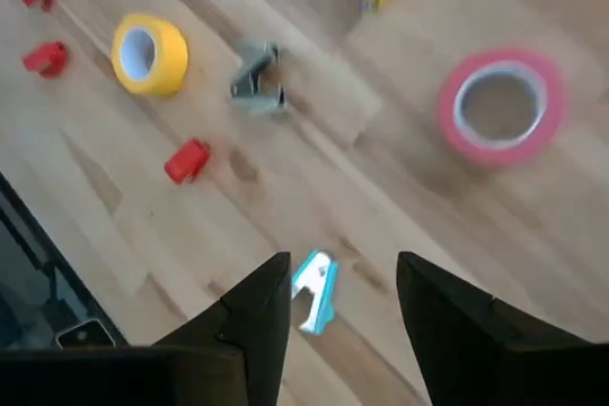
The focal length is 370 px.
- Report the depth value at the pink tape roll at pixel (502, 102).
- 212 millimetres
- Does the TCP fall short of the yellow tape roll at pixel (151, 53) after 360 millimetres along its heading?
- No
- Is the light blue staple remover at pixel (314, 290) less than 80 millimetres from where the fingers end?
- No
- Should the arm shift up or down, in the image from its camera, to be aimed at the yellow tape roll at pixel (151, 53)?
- Up
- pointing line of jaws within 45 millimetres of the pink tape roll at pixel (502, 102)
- No
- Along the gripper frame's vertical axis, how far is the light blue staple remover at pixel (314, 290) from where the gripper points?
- Down: 106 millimetres
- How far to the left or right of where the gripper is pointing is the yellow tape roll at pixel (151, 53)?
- Left: 151 millimetres
